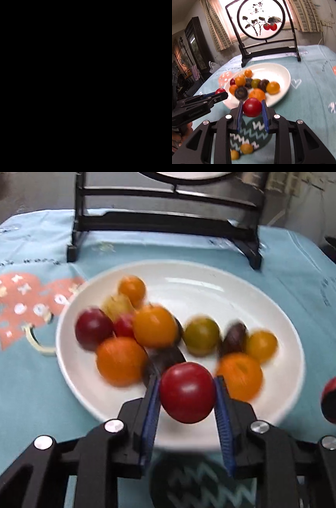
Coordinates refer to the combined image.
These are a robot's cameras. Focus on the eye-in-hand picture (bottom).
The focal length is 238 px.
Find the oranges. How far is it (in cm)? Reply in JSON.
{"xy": [121, 360], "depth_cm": 18.6}
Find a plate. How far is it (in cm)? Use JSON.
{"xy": [286, 347], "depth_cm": 25.0}
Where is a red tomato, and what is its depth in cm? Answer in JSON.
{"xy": [188, 392], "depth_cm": 10.7}
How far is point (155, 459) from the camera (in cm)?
15.9
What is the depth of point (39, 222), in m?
0.448
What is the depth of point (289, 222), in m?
1.081
